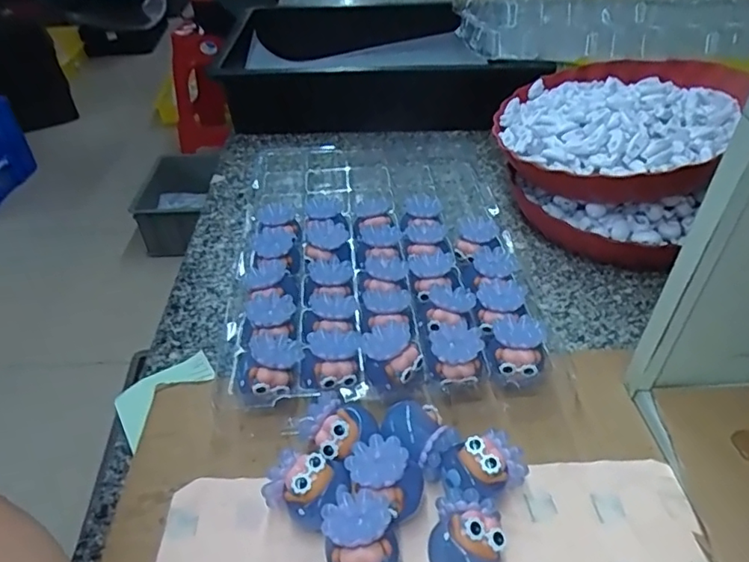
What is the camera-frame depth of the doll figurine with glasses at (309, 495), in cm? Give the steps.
Edge pixels: (341, 462), (300, 527)
Physical size parallel to the image plane ~ 4.7 cm
Size in pixels = sqrt((341 - 300)**2 + (527 - 462)**2) = 77 px
Focal length ~ 560 px
Depth = focal length * physical size / size in pixels = 560 * 4.7 / 77 = 34.2 cm
